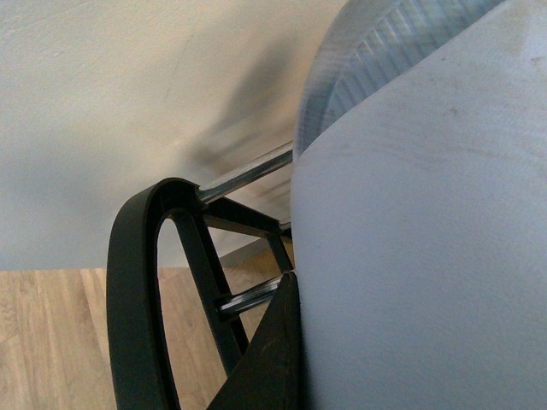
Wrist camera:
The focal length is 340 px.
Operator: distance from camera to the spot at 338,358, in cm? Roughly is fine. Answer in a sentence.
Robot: The depth of the spot at 338,358 is 7cm.
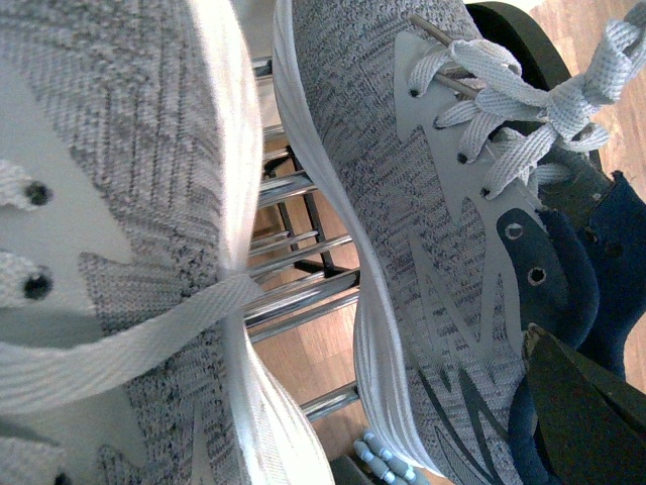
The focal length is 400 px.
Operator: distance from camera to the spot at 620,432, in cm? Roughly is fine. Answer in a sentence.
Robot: The depth of the spot at 620,432 is 7cm.
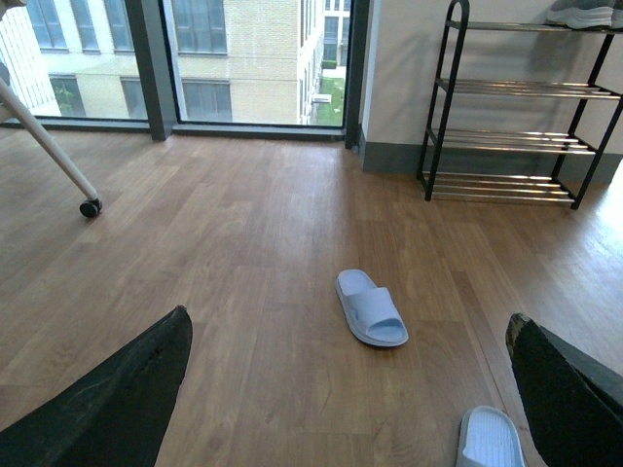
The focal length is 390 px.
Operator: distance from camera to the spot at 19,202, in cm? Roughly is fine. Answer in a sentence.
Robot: The depth of the spot at 19,202 is 120cm.
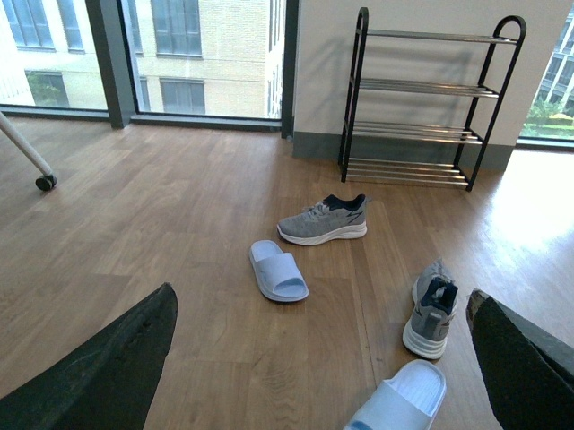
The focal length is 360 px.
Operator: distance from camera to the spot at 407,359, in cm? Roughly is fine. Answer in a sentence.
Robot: The depth of the spot at 407,359 is 68cm.
